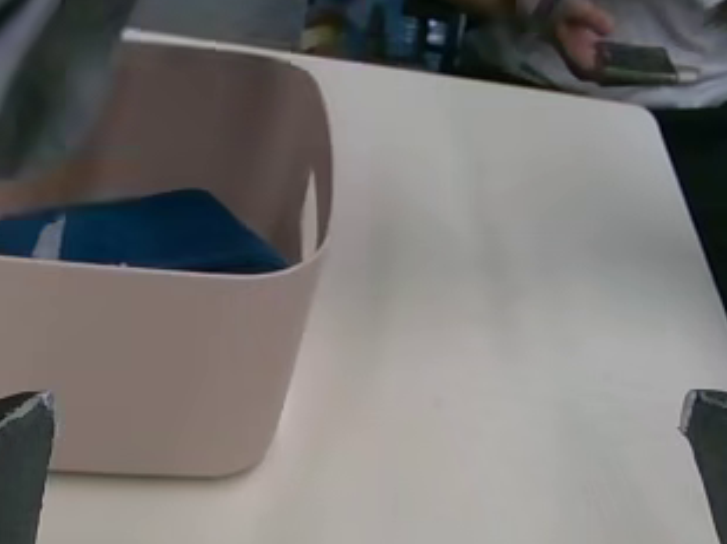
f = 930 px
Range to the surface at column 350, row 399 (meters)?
0.361 meters
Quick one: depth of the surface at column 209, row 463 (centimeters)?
30.8 centimeters
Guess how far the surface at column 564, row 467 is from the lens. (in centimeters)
35.1 centimeters
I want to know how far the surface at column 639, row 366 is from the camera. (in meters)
0.408 meters
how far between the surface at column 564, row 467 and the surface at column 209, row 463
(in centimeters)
13.5 centimeters
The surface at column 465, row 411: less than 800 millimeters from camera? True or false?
True
